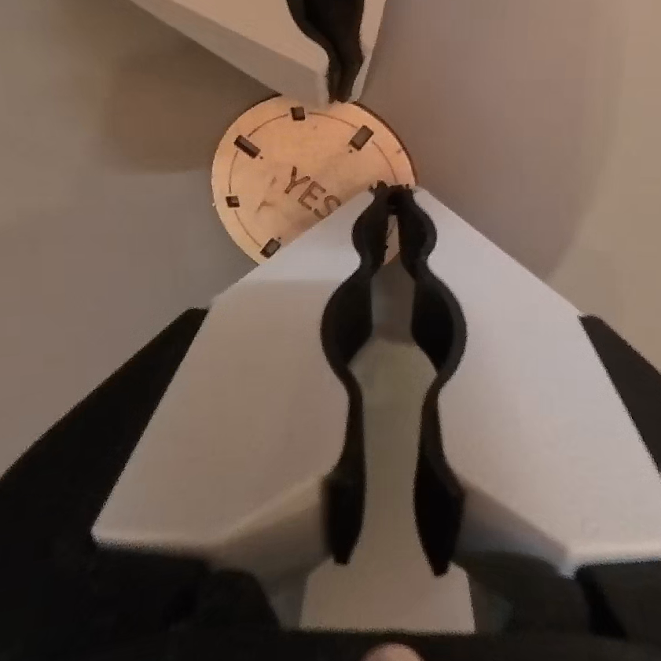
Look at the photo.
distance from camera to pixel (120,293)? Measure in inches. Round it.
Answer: Somewhere near 8 inches.
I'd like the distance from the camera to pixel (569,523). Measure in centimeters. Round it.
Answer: 7 centimeters.
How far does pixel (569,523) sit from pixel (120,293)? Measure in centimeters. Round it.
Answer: Straight line: 16 centimeters.
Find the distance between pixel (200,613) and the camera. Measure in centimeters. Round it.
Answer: About 6 centimeters from the camera.
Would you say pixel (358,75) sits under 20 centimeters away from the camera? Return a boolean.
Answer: true
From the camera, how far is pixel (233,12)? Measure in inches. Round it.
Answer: Roughly 4 inches from the viewpoint.
